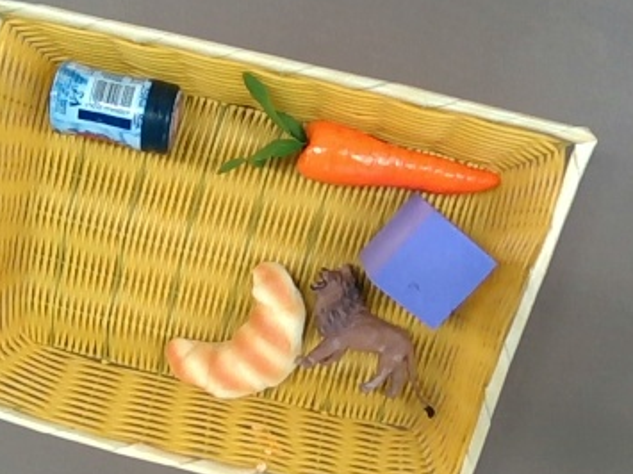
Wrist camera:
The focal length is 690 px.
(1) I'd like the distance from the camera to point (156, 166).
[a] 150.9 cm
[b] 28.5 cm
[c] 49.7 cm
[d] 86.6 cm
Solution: c
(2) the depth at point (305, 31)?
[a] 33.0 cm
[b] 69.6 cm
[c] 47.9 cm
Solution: c
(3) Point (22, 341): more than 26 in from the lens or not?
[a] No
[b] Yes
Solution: a
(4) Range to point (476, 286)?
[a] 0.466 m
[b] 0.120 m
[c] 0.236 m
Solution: a
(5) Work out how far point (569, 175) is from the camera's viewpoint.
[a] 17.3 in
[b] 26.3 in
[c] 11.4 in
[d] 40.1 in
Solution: a
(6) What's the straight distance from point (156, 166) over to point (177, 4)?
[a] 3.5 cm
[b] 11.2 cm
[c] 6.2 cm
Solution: b
